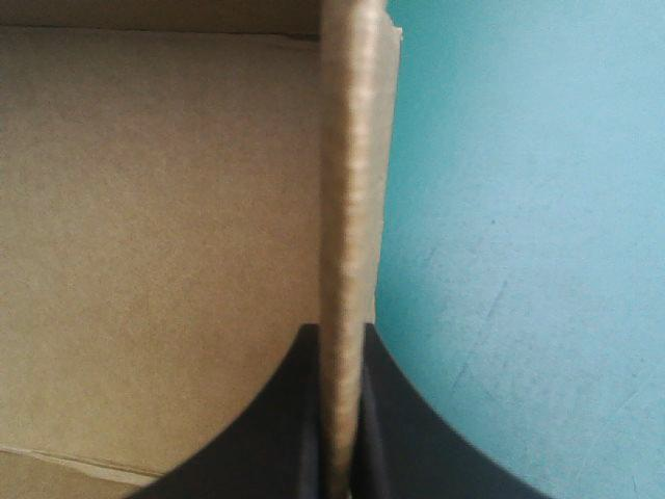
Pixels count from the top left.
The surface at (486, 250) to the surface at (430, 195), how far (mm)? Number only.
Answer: 49
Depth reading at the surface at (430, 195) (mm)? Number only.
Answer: 333
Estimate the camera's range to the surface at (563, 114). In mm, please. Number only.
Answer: 331
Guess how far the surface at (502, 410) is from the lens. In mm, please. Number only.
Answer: 290
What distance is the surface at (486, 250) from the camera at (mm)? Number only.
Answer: 317
